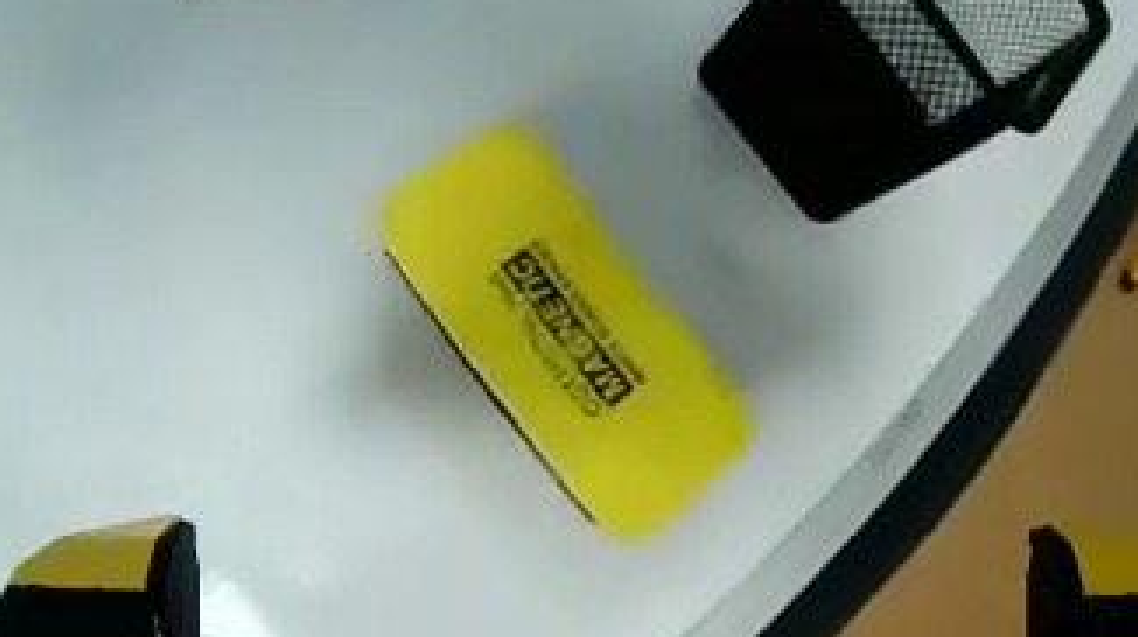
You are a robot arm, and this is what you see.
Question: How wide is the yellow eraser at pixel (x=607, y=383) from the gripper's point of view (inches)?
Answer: 1.9 in

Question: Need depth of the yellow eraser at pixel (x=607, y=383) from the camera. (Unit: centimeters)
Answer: 18.4 cm

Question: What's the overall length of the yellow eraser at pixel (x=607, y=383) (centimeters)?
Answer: 11.0 cm

